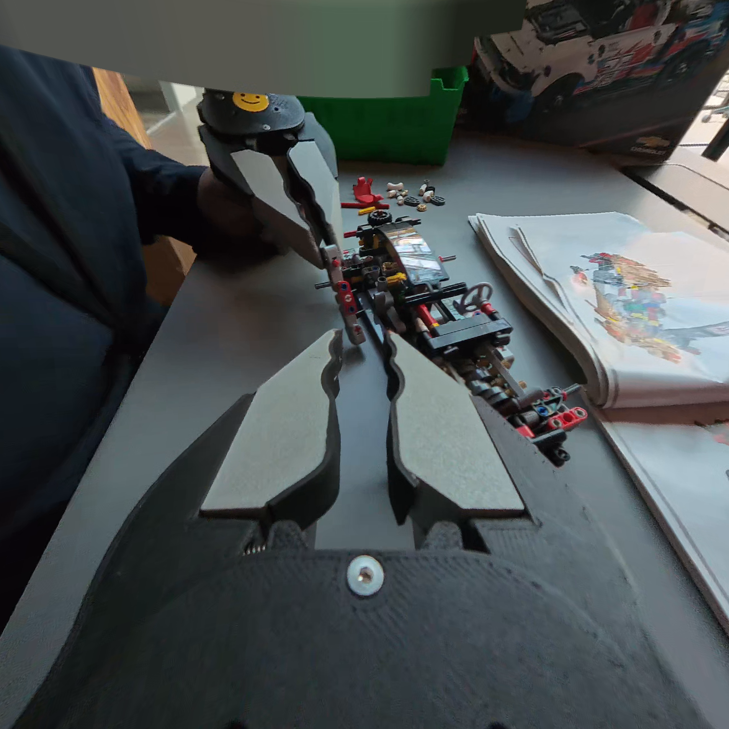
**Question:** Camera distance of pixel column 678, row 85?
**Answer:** 44.3 centimeters

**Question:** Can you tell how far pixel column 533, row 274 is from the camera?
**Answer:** 27.7 centimeters

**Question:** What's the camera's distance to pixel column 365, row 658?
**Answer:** 4.1 centimeters

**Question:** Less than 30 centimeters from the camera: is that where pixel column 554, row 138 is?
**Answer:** no

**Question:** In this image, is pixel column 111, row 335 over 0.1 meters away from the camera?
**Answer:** yes

